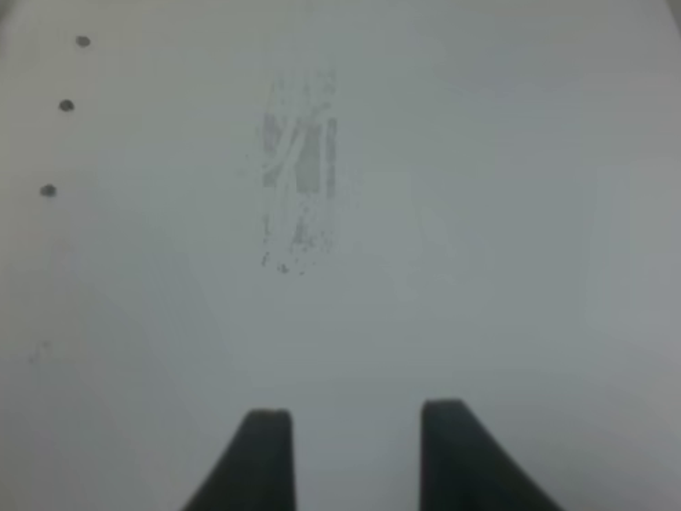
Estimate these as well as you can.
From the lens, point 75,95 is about 50 cm away.
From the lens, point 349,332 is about 41 cm away.
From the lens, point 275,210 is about 46 cm away.
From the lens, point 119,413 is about 38 cm away.
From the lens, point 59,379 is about 38 cm away.
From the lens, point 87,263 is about 43 cm away.
